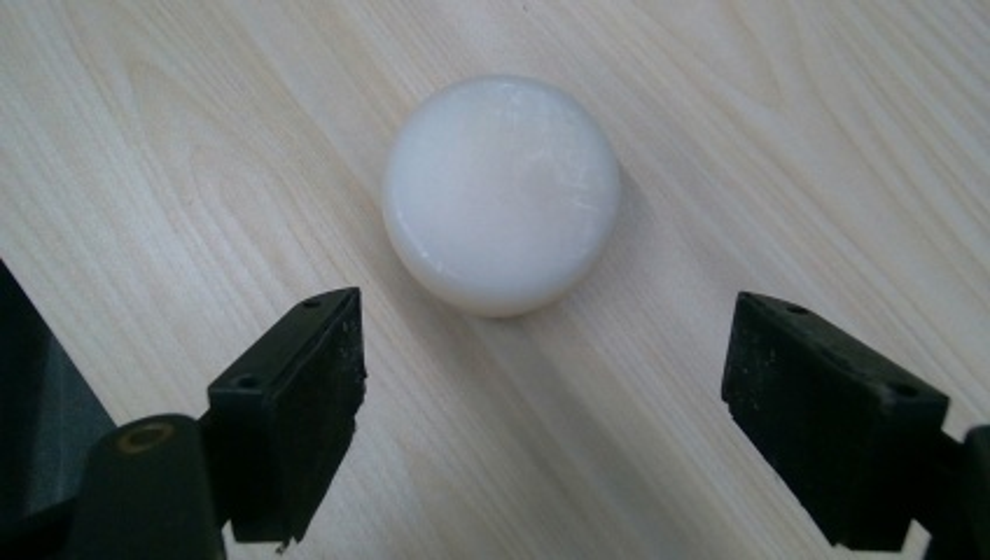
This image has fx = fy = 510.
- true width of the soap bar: 64 millimeters
